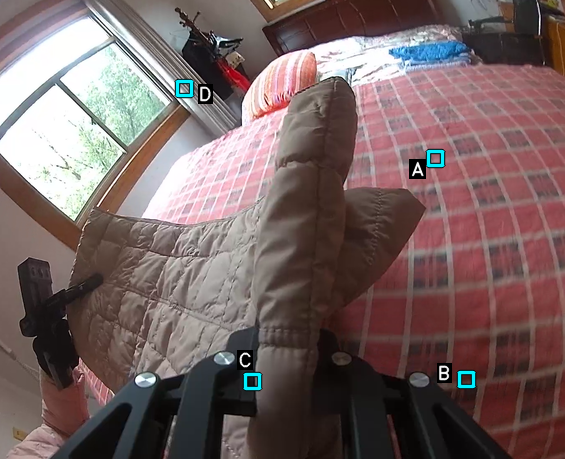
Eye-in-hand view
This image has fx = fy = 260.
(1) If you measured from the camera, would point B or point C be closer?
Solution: Point C.
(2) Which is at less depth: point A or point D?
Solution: Point A.
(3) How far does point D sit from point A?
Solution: Approx. 2.08 meters.
